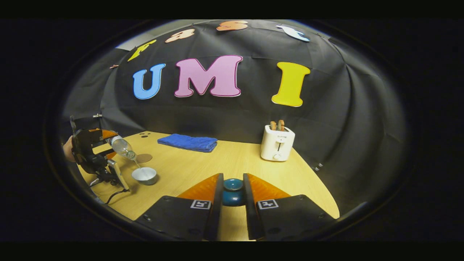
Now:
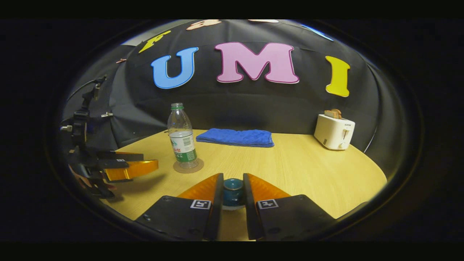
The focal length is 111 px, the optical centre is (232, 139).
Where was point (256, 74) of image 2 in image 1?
[202, 90]
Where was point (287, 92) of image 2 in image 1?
[230, 104]
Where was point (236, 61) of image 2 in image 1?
[189, 78]
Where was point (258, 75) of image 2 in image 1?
[204, 90]
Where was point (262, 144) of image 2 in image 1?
[200, 149]
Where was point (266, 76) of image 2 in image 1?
[211, 90]
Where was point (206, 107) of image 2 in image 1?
[168, 116]
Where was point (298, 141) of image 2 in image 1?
[239, 149]
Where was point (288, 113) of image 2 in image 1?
[232, 123]
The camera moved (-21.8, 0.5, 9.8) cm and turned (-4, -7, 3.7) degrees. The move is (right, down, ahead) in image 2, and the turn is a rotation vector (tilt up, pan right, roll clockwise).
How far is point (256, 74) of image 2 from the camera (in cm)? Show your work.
Match in image 1: (202, 90)
Lens distortion: too large to triangulate
Estimated depth ~ 39.8 cm
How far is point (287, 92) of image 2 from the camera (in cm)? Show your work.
Match in image 1: (230, 104)
Lens distortion: too large to triangulate
Estimated depth ~ 42.2 cm
